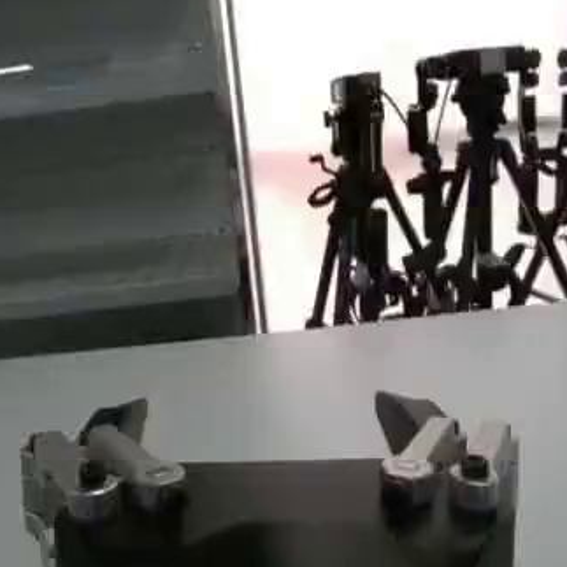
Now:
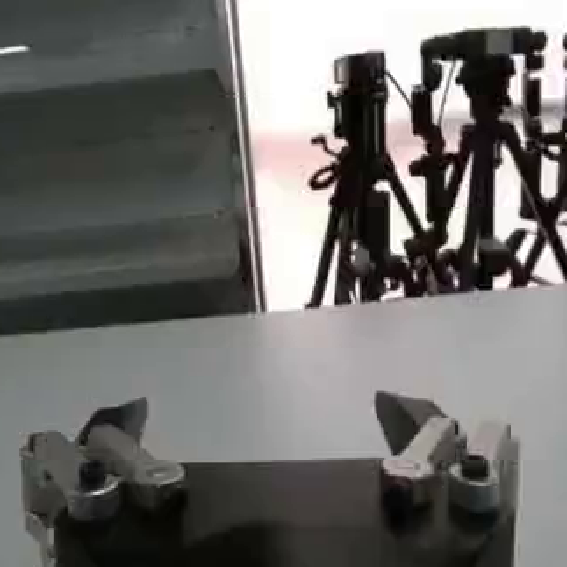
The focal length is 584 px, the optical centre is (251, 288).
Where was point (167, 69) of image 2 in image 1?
[168, 91]
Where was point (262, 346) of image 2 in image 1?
[263, 363]
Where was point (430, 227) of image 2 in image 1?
[429, 243]
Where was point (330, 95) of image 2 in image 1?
[328, 115]
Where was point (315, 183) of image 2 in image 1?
[314, 200]
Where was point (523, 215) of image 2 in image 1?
[521, 229]
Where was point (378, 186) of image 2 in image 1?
[376, 204]
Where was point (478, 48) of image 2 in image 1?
[472, 67]
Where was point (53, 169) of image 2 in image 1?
[56, 190]
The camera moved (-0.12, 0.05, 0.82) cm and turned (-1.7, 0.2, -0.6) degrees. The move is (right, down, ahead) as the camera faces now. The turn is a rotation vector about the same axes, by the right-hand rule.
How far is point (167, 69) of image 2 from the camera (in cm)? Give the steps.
In image 1: (168, 91)
Lens distortion: small
Without the rotation = (168, 91) rotated by (1.7, -0.2, 0.6) degrees = (167, 71)
Parallax in y = 71 - 69 = 2 px, too small to triangulate
Estimated depth ≈ 97.2 cm
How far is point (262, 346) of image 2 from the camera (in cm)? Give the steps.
In image 1: (263, 363)
Lens distortion: small
Without the rotation = (263, 363) rotated by (1.7, -0.2, 0.6) degrees = (260, 346)
Parallax in x = 260 - 262 = -2 px, too small to triangulate
Estimated depth ≈ 50.7 cm
